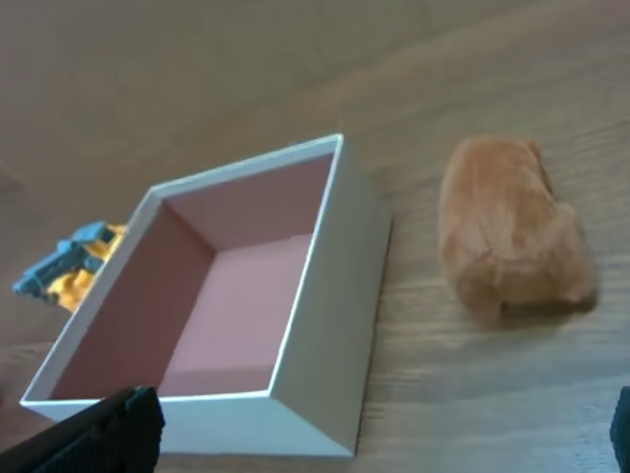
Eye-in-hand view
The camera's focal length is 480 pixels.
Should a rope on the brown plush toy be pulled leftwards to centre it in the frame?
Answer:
Yes.
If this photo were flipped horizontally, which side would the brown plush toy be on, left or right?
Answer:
Left.
